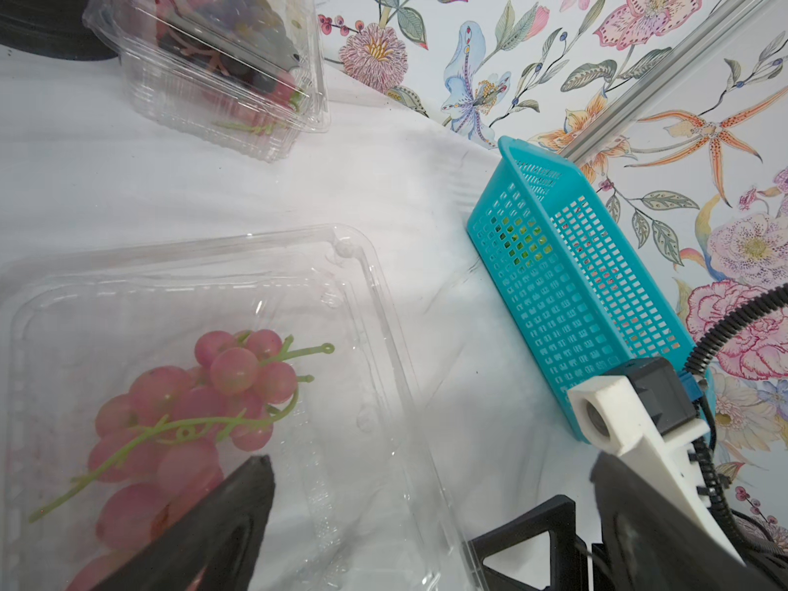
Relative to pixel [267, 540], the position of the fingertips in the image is higher.
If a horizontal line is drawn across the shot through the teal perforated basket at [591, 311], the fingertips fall below it.
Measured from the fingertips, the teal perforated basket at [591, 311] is 10.2 inches away.
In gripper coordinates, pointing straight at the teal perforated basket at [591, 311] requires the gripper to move down.
